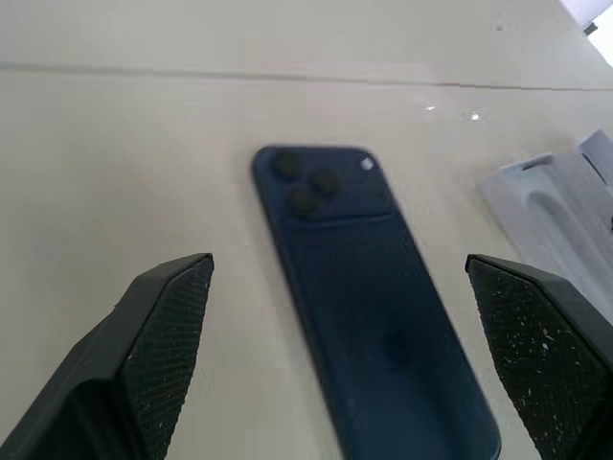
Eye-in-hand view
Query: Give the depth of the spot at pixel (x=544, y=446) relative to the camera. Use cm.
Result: About 7.0cm.
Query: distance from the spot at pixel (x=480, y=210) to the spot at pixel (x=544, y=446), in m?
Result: About 0.220m.
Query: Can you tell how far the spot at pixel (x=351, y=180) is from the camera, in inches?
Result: About 8.2in.
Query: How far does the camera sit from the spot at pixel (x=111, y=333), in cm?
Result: About 6.2cm.
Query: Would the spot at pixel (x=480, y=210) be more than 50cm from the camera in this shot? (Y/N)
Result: N.
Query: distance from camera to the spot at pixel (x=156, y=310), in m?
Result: About 0.067m.
